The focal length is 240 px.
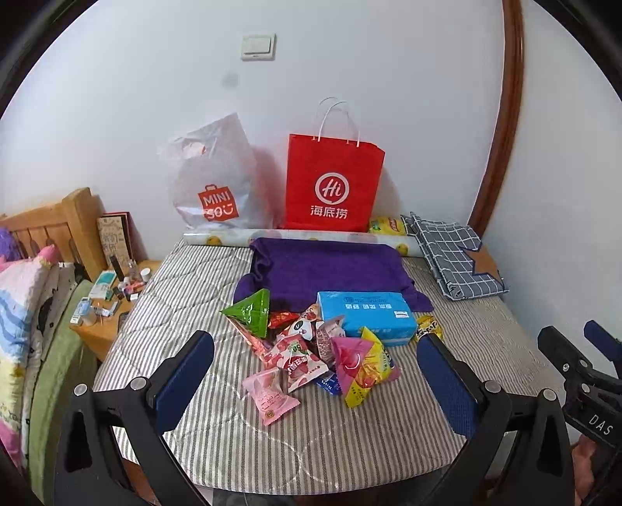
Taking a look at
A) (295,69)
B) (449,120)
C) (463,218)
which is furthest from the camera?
(463,218)

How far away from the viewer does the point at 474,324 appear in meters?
0.459

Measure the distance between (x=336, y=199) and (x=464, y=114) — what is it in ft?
1.778

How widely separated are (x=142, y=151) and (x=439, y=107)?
36.80 inches

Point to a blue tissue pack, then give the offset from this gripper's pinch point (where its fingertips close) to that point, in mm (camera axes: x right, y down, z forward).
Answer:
(363, 317), offset (77, 50, 243)

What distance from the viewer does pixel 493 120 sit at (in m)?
0.551

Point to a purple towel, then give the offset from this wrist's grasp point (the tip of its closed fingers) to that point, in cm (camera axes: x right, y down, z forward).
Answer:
(326,268), offset (2.5, -2.7, 42.4)

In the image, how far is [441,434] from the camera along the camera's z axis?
263mm

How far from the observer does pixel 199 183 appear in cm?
48.5

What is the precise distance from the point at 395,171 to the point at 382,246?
0.264 meters

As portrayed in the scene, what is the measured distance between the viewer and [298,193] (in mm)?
577

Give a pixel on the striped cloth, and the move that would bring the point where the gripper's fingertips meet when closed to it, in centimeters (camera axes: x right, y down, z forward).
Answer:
(311, 436), offset (-0.6, 19.7, 13.4)

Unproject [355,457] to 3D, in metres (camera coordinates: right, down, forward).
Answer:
(0.053, 0.259, 0.241)

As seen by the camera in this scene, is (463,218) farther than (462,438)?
Yes

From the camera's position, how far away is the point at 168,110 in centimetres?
48.7

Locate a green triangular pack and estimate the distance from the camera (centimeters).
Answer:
[251, 311], 36.3 centimeters

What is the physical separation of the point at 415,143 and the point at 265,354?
694mm

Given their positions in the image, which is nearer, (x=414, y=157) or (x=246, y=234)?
(x=246, y=234)

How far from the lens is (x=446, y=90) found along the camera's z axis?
508mm

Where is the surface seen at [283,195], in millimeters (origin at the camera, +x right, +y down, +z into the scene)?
(-98, -208, 695)

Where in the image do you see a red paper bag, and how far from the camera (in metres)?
(332, 185), 0.566 metres

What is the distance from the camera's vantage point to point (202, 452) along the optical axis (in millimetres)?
217

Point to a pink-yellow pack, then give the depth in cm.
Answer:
(361, 366), 30.3 cm
